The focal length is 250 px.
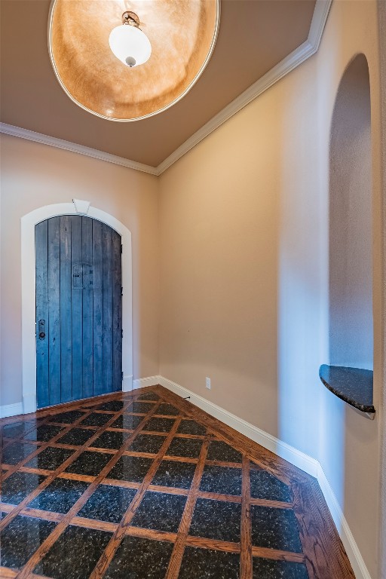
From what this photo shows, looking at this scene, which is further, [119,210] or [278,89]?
[119,210]

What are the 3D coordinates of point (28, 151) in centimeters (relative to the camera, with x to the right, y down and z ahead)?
(-184, -154, 282)

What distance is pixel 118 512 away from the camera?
4.89 feet

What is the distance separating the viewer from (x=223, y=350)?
8.35 ft

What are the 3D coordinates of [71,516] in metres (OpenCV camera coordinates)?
(-0.70, 1.31, 1.47)

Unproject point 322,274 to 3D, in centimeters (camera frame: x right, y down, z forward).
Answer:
(86, -10, 168)

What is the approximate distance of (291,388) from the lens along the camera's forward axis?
1912 millimetres

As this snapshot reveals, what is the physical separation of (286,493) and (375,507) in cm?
75

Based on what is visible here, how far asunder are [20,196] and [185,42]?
86.6 inches

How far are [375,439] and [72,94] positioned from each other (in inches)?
129

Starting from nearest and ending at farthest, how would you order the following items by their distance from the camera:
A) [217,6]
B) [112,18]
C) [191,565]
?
[191,565]
[217,6]
[112,18]

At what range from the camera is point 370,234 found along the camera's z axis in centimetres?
155

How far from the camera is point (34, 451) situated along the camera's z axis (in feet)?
6.92

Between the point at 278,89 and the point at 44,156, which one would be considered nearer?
the point at 278,89

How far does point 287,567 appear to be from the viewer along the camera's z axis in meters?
1.18

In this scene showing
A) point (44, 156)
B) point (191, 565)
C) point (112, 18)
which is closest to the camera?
point (191, 565)

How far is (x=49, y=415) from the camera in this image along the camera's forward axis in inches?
108

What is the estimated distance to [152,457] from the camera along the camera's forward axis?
6.56 ft

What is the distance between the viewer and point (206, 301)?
279cm

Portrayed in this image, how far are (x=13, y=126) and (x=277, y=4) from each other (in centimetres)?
267

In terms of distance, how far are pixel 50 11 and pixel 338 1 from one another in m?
1.74

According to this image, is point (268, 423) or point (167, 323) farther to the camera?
point (167, 323)

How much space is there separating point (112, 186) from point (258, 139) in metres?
2.00
